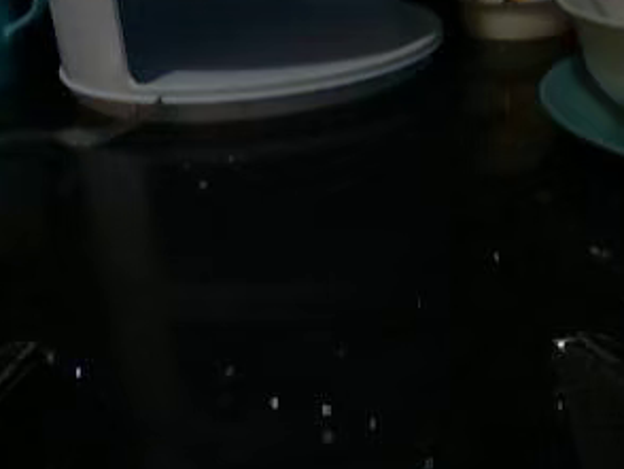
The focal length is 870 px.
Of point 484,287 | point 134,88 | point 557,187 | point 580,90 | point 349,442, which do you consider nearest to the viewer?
point 349,442

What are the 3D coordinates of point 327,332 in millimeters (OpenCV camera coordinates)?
(5, 30, 265)

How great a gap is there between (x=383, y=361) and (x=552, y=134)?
185 millimetres

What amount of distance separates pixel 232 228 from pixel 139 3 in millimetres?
165

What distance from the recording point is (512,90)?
1.478 ft

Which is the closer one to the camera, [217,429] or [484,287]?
[217,429]

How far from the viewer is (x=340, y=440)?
8.63 inches

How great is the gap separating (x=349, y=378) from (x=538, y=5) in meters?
0.34

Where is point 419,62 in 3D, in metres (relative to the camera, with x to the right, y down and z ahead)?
(0.059, -0.095, 0.485)

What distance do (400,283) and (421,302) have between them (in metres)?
0.01

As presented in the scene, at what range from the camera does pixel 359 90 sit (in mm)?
462

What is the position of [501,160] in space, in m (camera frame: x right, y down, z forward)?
(0.079, -0.031, 0.371)

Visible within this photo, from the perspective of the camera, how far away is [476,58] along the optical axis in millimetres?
506

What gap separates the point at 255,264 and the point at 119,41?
0.637 ft

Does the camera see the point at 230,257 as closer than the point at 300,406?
No

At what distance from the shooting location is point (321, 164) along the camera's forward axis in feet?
1.28

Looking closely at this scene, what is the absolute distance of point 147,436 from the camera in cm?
22.5

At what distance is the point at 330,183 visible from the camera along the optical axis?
0.37 m

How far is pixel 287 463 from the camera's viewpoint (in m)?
0.21

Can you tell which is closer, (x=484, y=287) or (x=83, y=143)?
(x=484, y=287)

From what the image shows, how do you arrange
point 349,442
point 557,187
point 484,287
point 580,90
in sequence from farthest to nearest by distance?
point 580,90
point 557,187
point 484,287
point 349,442

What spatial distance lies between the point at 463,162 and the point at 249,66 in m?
0.15

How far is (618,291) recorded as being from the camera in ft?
0.89
